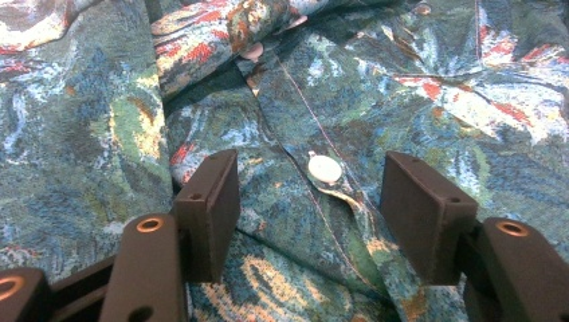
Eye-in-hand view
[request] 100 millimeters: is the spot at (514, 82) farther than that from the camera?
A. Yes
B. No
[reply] A. Yes
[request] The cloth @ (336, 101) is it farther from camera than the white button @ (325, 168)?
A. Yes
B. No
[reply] A. Yes
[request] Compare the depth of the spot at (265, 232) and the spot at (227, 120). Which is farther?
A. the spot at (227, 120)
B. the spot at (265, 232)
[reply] A. the spot at (227, 120)
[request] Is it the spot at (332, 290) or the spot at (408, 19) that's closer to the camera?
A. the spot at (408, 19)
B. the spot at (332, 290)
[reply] B. the spot at (332, 290)
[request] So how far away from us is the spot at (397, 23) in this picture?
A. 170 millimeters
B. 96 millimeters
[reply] A. 170 millimeters
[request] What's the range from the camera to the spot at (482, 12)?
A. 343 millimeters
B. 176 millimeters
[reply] B. 176 millimeters
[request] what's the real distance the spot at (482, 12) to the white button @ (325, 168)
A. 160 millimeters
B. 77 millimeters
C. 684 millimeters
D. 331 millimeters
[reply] A. 160 millimeters
